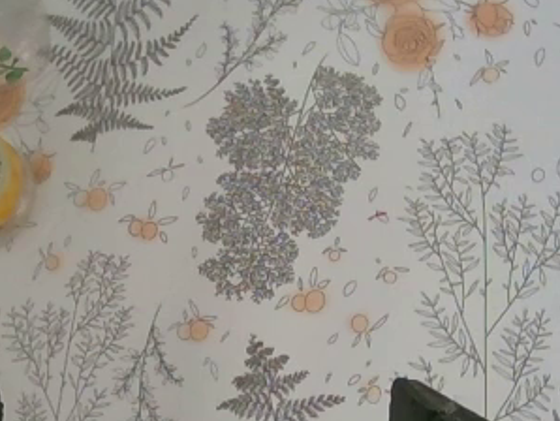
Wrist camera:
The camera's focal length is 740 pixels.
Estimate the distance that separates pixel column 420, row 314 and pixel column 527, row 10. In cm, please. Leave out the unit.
15.9
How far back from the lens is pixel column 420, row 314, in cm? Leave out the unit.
35.3
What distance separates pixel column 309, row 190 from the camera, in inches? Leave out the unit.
15.0
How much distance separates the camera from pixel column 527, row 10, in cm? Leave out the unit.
38.9
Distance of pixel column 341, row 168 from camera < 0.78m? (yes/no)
yes
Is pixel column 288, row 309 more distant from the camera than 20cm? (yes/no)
yes
